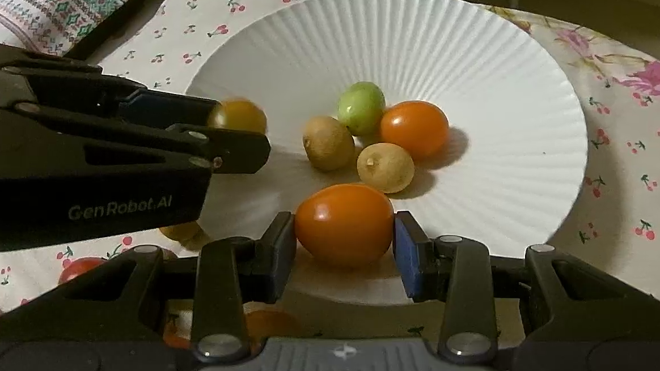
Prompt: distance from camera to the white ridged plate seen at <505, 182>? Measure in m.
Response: 0.193 meters

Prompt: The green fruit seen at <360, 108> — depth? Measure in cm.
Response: 22.6 centimeters

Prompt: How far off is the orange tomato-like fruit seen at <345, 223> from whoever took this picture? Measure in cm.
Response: 13.2 centimeters

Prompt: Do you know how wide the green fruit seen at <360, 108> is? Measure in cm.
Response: 2.8 centimeters

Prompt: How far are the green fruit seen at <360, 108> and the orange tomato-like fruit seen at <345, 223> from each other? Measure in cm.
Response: 10.2 centimeters

